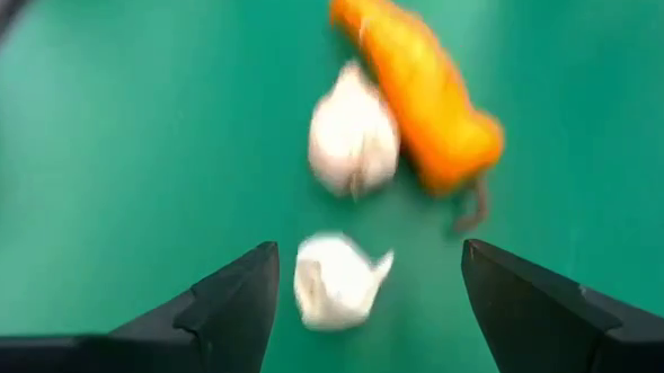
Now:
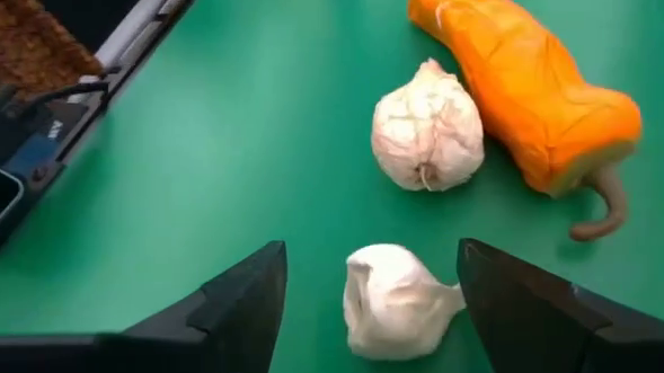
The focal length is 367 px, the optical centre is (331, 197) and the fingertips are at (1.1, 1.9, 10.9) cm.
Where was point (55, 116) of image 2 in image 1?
out of view
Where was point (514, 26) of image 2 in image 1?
[425, 56]
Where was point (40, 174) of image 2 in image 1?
out of view
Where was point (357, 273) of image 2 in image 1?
[311, 265]
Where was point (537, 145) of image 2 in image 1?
[438, 162]
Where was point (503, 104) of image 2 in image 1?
[415, 124]
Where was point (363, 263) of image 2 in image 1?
[316, 259]
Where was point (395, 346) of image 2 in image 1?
[342, 324]
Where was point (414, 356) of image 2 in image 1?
[352, 326]
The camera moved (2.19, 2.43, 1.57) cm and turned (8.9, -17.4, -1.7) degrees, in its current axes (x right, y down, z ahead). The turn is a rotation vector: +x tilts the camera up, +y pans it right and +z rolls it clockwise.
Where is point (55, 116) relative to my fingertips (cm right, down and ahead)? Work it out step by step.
In image 1: out of view, so can't triangulate
Depth by eye ≈ 21.7 cm
Right of the camera ≈ -16.6 cm
Down from the camera ≈ -4.9 cm
Offset = (right, down, depth) - fingertips = (-16.6, -4.9, 21.7) - (1.1, 1.9, 10.9) = (-17.7, -6.8, 10.8) cm
Between the fingers? no
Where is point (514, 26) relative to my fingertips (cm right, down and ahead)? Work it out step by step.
In image 1: (425, 56)
Lens distortion: small
With the camera's turn undone = (425, 56) rotated by (-8.9, 17.4, 1.7) degrees = (554, 109)
Disparity in y = 109 - 26 = 83 px
Pixels from centre = 109 - 197 = -88 px
Depth = (focal length · move down - pixels from centre · move ahead) / disparity = (367 · 2.43 - (-88) · 1.57) / 83 = (891.81 - (-138.16)) / 83 = 1029.97 / 83 = 12.4 cm
Right of the camera ≈ 6.3 cm
Down from the camera ≈ -5.9 cm
Offset = (right, down, depth) - fingertips = (6.3, -5.9, 12.4) - (1.1, 1.9, 10.9) = (5.2, -7.8, 1.5) cm
Between the fingers? no
